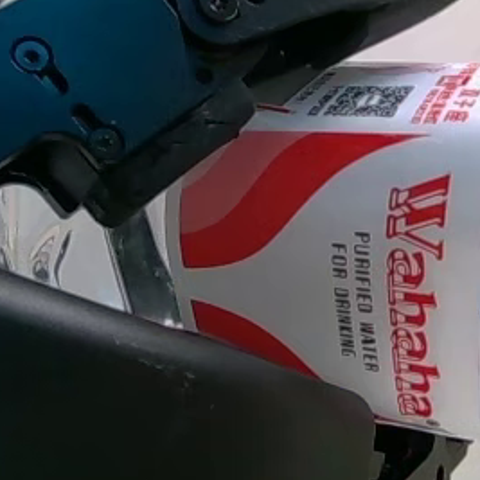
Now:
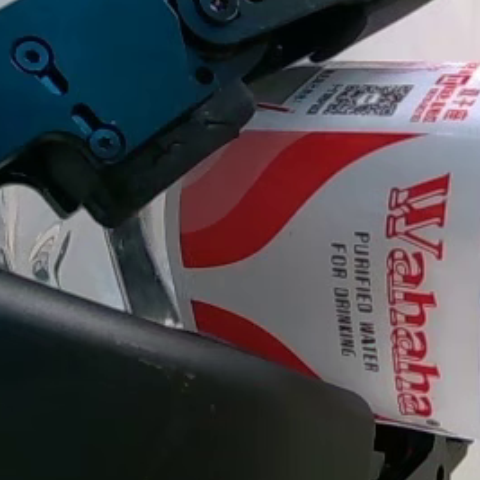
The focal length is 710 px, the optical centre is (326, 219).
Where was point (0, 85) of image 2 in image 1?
on the gripper
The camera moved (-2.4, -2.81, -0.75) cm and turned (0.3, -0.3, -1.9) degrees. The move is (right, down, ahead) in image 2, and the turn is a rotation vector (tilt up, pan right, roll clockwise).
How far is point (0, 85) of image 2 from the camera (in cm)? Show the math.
Match in image 1: it moves with the camera, so can't triangulate
Depth by eye ≈ 7.3 cm
